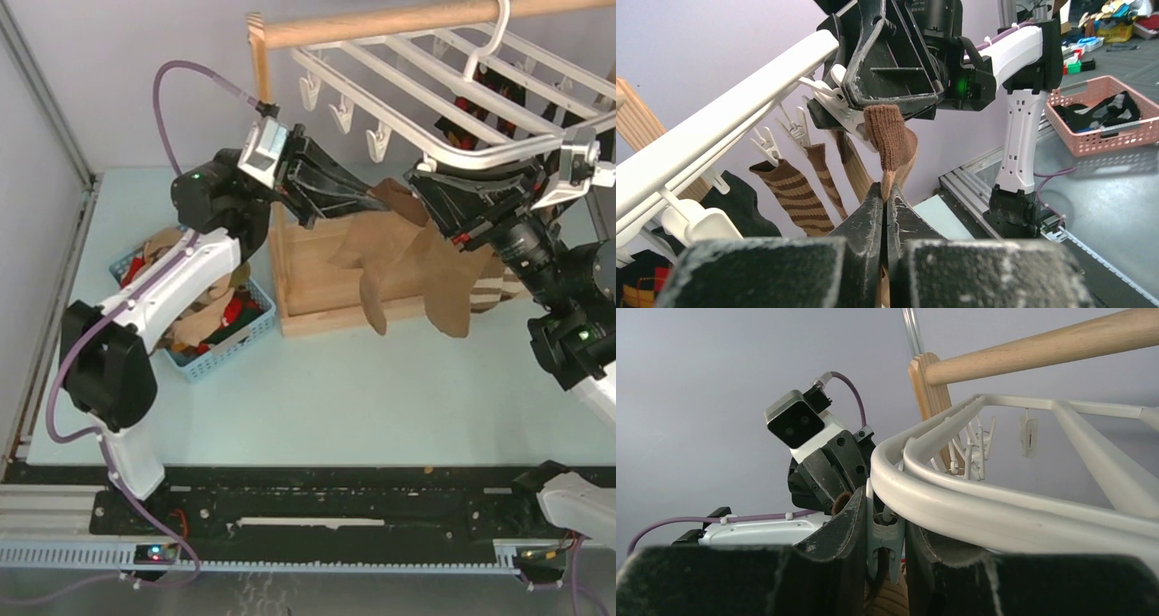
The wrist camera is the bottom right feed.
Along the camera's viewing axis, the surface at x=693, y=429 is 66.3 centimetres out.
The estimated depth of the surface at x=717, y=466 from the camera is 69.9 centimetres.
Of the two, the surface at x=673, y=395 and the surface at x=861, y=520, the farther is the surface at x=673, y=395.
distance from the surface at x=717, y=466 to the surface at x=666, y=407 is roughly 17.3 centimetres
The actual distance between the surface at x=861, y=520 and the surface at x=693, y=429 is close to 74.0 centimetres.
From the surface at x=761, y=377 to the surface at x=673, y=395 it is 19.6 centimetres.
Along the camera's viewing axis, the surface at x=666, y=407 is 63.3 centimetres out.
